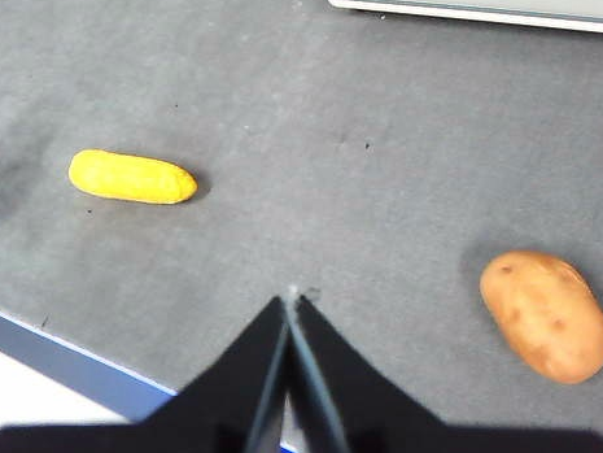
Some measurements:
The segment joining the brown potato at pixel [545, 316] and the spot at [209, 290] has a length of 26.5 centimetres.
The nearer to the camera, of the spot at [397, 353] and the brown potato at pixel [545, 316], is the brown potato at pixel [545, 316].
The 3D distance between the spot at [490, 266] and the spot at [397, 353] comes to 9.4 centimetres.
Comparing the spot at [49, 127] and the spot at [258, 399], the smaller distance from the camera belongs to the spot at [258, 399].
From the look of it, the spot at [490, 266] is 40.6 centimetres from the camera.
The Euclidean distance from the spot at [130, 347] to the spot at [258, 399] measures 44.0 centimetres.
